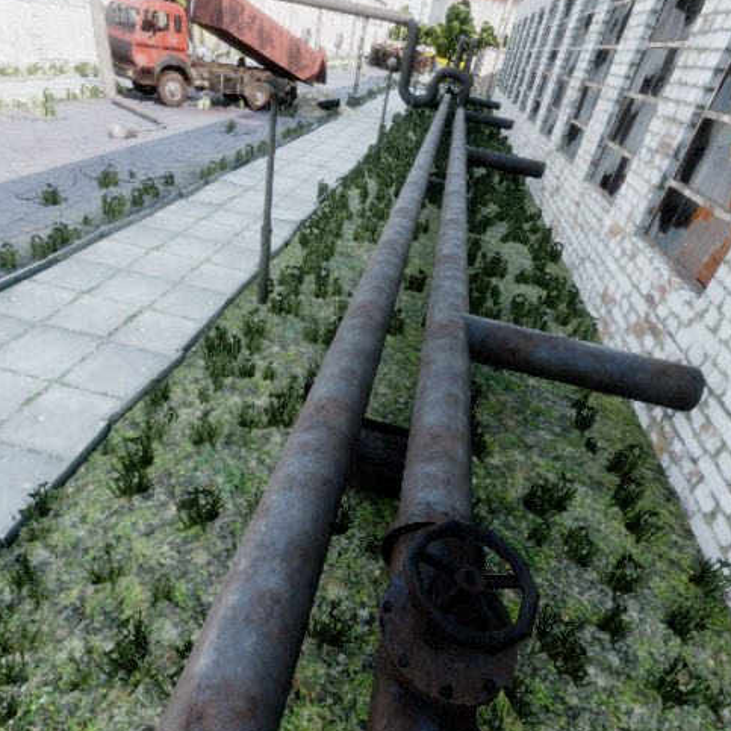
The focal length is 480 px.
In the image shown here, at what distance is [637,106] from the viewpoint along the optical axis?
12.0 metres

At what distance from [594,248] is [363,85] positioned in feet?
136

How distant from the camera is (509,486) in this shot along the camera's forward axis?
5.65 meters

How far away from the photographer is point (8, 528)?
13.3 ft

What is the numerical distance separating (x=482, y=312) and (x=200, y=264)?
5307mm

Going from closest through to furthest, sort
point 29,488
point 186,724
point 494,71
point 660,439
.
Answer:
point 186,724, point 29,488, point 660,439, point 494,71

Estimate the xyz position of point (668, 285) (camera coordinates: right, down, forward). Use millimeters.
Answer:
(4523, -1212, 7268)

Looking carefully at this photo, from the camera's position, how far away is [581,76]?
15.1 m

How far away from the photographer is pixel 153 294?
7775 mm

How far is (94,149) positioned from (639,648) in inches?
647

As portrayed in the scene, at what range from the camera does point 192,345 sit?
268 inches

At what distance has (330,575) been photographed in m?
4.38

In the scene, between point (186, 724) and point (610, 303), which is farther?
point (610, 303)

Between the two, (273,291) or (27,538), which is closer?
(27,538)

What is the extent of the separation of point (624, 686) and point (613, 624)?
453mm

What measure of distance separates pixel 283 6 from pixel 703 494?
57308mm

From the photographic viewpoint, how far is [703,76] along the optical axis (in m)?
7.64

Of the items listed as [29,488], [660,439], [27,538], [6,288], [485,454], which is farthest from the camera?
[6,288]

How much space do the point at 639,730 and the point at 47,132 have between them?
18.6 metres

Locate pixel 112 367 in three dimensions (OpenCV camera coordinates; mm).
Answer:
(-3235, 10, 6157)

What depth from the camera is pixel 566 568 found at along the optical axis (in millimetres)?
4883

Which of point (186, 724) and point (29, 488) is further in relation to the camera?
point (29, 488)

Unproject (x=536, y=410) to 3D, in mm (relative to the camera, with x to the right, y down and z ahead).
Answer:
(2436, 637, 6964)
